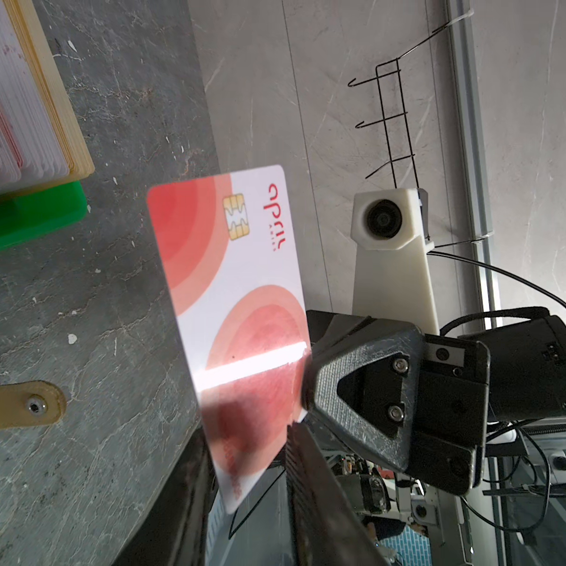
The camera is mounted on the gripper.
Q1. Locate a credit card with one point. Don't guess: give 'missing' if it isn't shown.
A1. [240, 294]

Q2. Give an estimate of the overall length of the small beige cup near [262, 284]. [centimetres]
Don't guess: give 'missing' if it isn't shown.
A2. missing

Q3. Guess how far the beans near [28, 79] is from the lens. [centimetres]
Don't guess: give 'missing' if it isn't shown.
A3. missing

